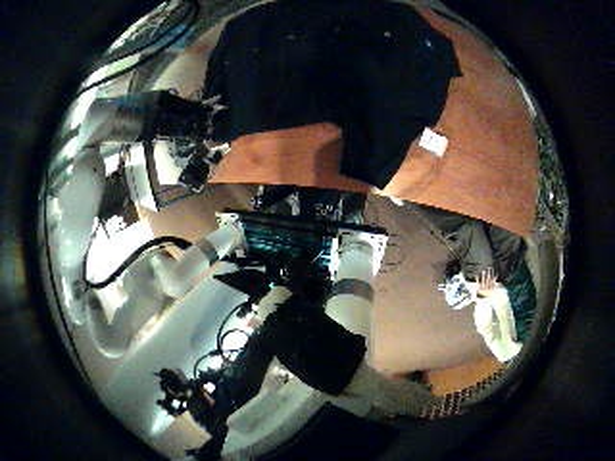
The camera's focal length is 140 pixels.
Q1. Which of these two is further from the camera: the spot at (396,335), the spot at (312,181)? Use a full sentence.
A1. Looking at the spot at (396,335) and the spot at (312,181), the one further back is the spot at (396,335).

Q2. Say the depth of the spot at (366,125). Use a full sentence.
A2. The distance from the camera to the spot at (366,125) is 20.1 cm.

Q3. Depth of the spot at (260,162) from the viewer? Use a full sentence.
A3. From the viewpoint of this photo, the spot at (260,162) is 31.4 cm away.

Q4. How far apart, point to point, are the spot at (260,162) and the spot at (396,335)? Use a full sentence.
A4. The spot at (260,162) and the spot at (396,335) are 248.4 cm apart.

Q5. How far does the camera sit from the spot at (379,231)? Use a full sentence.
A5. The depth at the spot at (379,231) is 34.8 cm.

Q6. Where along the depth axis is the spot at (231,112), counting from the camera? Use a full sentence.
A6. The spot at (231,112) lies at roughly 26.0 cm from the camera.

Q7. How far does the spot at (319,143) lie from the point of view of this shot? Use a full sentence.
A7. The range from the camera to the spot at (319,143) is 25.2 cm.

